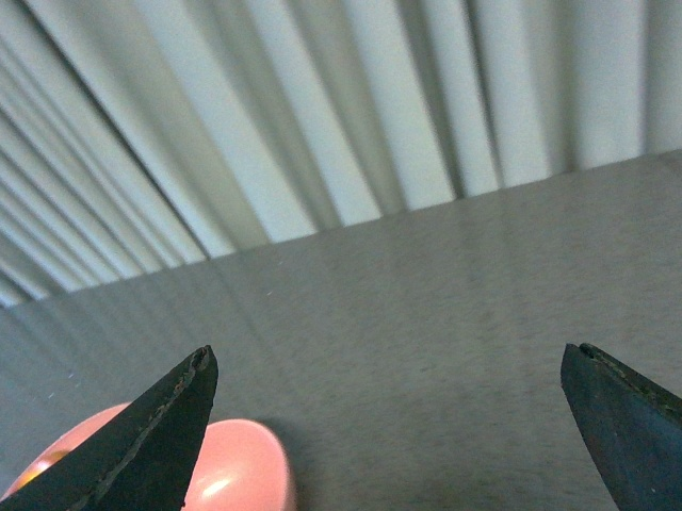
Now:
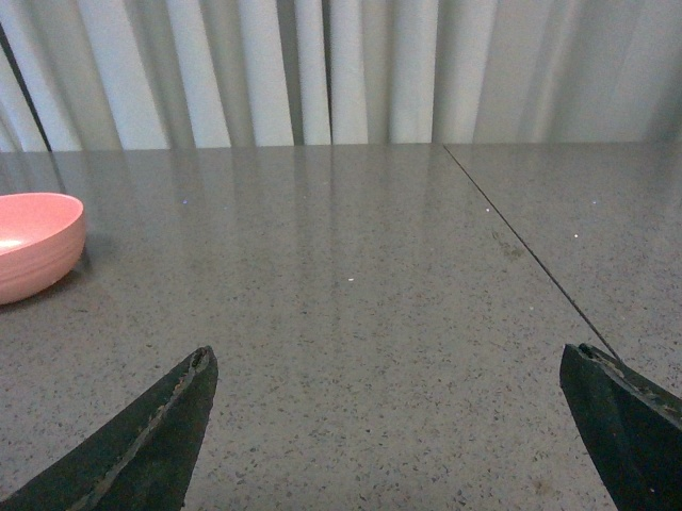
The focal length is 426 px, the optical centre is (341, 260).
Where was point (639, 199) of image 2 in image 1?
out of view
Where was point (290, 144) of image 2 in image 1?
[449, 199]
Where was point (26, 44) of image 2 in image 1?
[163, 169]
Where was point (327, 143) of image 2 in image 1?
[495, 188]
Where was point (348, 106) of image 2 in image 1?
[519, 140]
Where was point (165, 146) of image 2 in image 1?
[313, 230]
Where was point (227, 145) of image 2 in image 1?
[377, 215]
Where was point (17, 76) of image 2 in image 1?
[163, 196]
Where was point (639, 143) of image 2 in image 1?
out of view
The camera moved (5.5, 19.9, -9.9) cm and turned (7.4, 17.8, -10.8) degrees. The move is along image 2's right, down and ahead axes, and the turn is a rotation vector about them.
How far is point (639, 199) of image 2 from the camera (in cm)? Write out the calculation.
In image 1: out of view, so can't triangulate
Depth ≈ 50.7 cm
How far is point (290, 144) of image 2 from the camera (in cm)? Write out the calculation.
In image 1: (449, 199)
Lens distortion: small
With the camera's turn undone = (449, 199) rotated by (-7.4, -17.8, 10.8) degrees = (319, 264)
Parallax in y = 264 − 144 = 120 px
Pixels from centre = 264 − 260 = 4 px
Depth = (focal length × move down − pixels from centre × move ahead) ÷ parallax = (426 × 19.9 − 4 × (-9.9)) ÷ 120 = (8477.4 − (-39.6)) ÷ 120 = 8517 ÷ 120 = 71.0 cm
